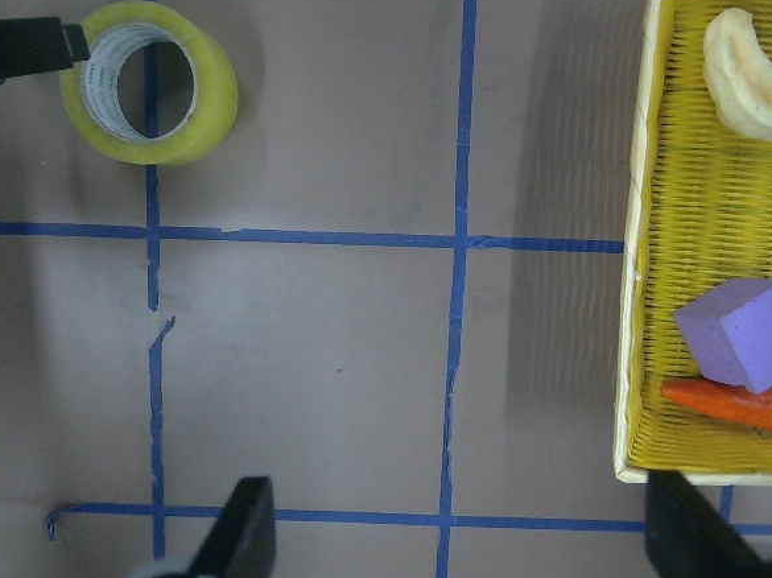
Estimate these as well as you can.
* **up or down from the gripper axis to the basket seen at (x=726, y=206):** up
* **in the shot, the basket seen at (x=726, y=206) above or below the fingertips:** above
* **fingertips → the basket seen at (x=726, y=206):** 40.4 cm
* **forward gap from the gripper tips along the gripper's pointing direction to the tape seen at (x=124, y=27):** 28.0 cm
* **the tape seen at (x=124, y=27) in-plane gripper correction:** left by 21.1 cm; up by 19.5 cm
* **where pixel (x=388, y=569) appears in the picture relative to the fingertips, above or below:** below
